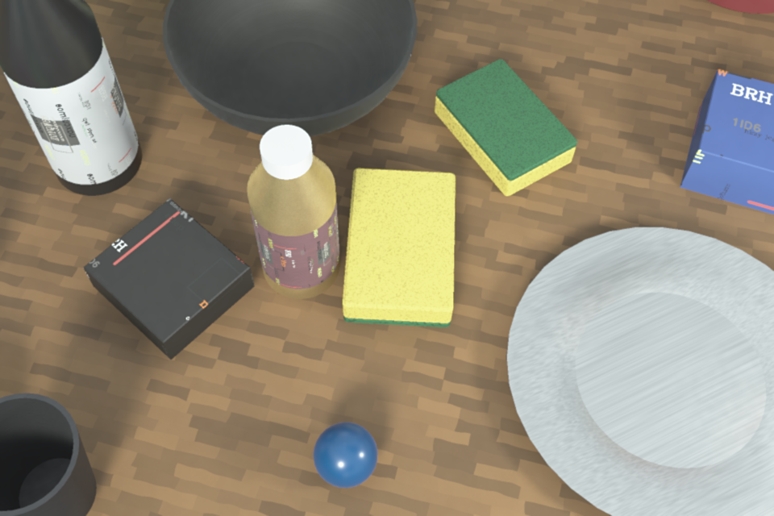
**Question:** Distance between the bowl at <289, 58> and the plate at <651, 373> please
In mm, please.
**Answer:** 376 mm

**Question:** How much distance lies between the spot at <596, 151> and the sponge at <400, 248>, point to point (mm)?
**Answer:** 187 mm

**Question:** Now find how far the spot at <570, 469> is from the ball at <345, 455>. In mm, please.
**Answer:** 141 mm

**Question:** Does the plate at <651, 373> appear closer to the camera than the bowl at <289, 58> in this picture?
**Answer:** Yes

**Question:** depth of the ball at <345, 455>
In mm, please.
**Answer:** 553 mm

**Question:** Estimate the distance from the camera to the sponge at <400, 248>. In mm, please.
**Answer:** 641 mm

